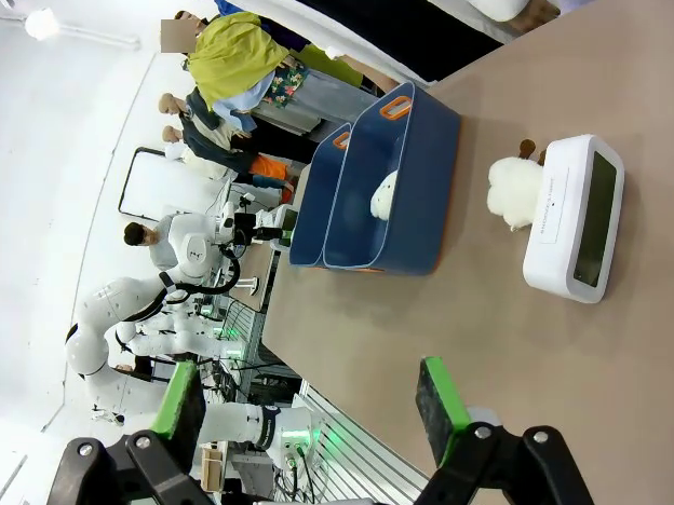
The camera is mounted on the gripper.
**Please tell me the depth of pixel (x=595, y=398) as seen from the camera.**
I'd say 26.9cm.

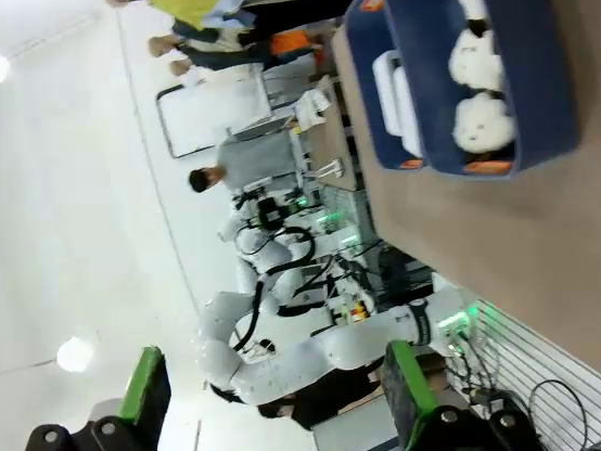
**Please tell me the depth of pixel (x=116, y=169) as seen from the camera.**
I'd say 427.5cm.

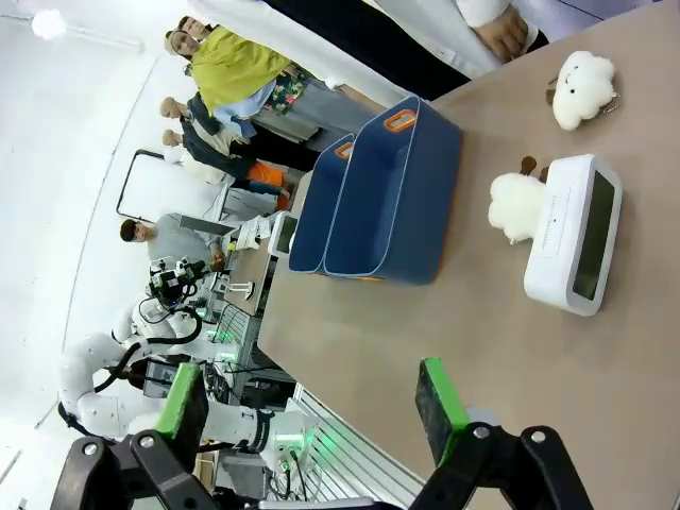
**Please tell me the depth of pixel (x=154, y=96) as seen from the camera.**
I'd say 406.2cm.

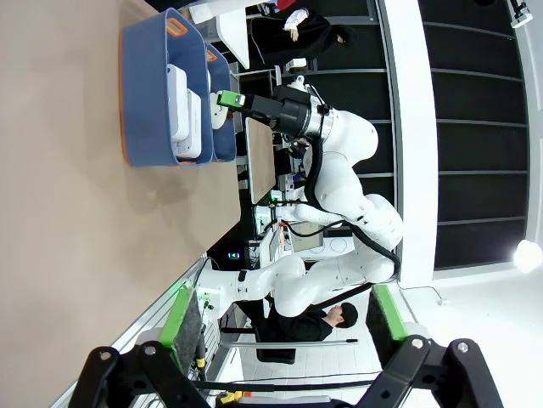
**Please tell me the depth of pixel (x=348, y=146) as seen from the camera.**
I'd say 59.6cm.

